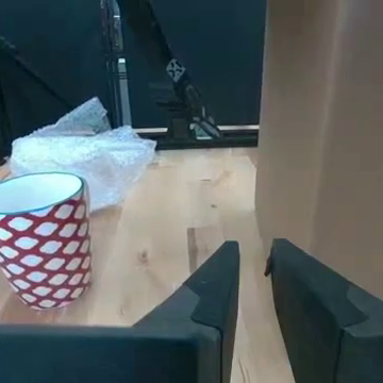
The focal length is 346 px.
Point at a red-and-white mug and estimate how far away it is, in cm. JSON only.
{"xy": [38, 240], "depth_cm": 27.5}
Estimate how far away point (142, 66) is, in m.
0.726
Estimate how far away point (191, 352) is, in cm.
3.4
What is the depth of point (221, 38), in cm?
76.2
